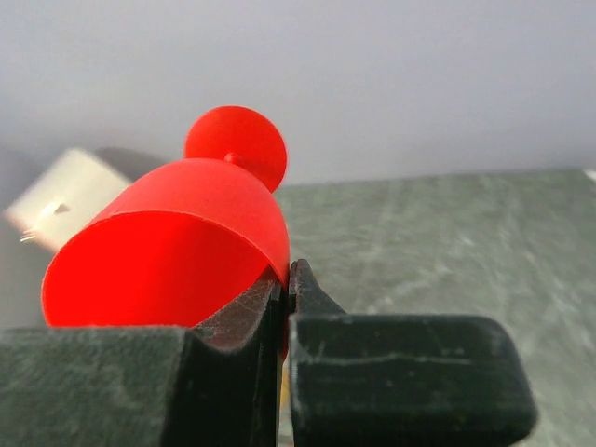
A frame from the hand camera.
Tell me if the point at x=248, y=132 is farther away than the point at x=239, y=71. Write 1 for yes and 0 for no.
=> 0
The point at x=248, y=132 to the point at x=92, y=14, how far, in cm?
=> 39.6
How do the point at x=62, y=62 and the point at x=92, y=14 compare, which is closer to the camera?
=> point at x=92, y=14
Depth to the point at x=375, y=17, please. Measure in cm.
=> 43.6
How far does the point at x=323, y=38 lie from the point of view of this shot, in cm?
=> 47.3
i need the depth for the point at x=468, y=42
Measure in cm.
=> 45.0
